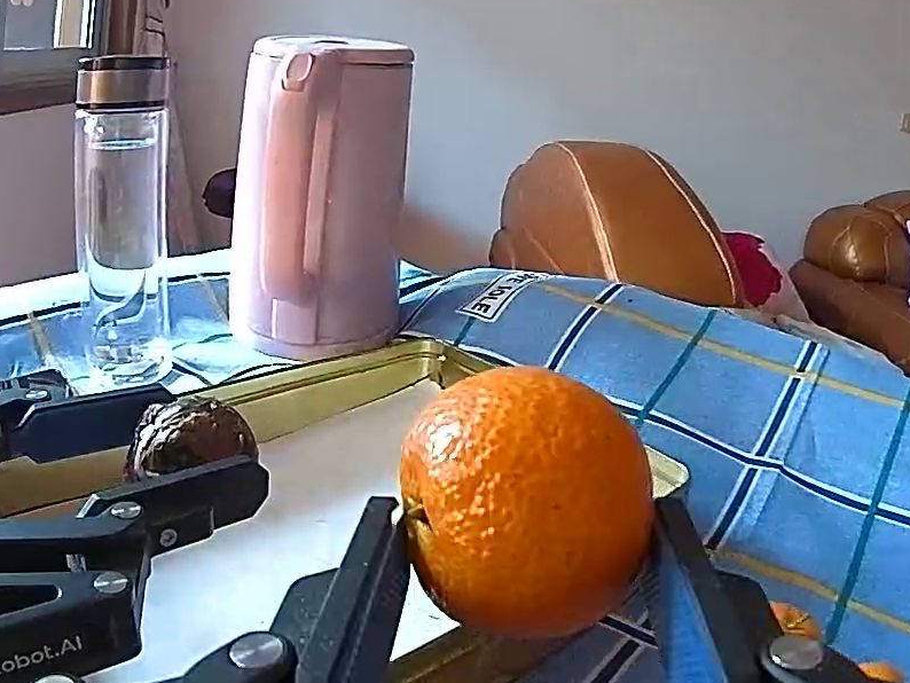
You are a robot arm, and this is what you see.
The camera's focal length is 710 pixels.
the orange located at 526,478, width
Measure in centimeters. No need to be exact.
4 cm.
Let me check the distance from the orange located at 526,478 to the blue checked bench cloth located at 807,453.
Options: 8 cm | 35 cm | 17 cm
35 cm
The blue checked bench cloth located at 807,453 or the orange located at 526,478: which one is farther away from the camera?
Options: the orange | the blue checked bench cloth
the blue checked bench cloth
